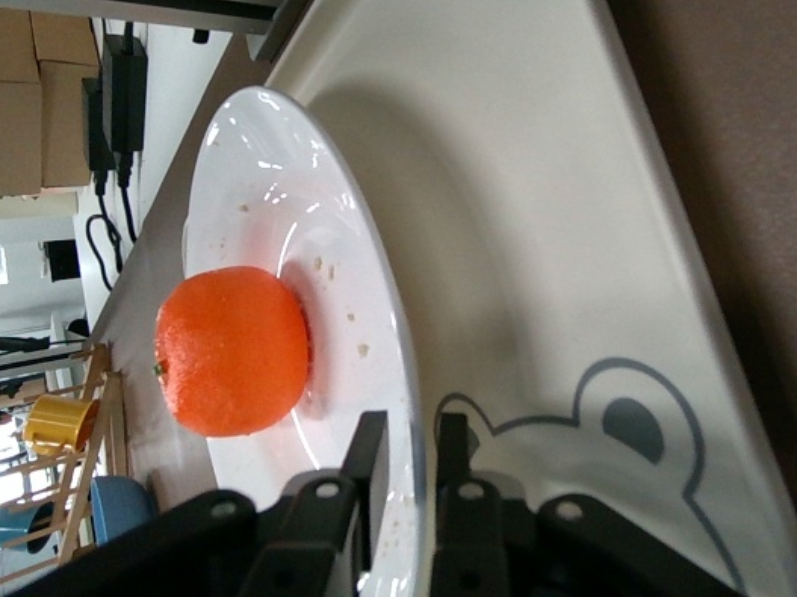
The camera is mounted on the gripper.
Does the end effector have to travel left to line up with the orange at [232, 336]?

yes

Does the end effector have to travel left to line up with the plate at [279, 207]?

yes

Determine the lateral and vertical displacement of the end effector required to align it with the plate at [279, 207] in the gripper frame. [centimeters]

left 6.3cm; up 6.2cm

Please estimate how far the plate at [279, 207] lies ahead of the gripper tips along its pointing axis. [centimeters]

roughly 9.6cm

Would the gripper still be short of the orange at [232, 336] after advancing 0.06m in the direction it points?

yes

